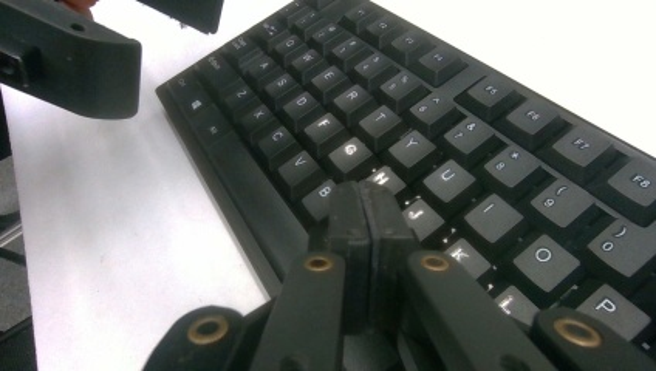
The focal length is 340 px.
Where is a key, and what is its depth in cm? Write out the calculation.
Location: (449, 187)
Endpoints: (433, 204), (467, 171)
Apparent size = √((467 − 433)² + (204 − 171)²) = 47 px
Actual size ≈ 1.7 cm
Depth = focal length × actual size / apparent size = 340 × 1.7 / 47 = 12.3 cm
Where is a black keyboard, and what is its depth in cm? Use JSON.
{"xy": [336, 98], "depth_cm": 15.6}
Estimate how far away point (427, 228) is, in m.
0.111
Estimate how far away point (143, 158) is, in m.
0.187
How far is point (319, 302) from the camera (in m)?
0.057
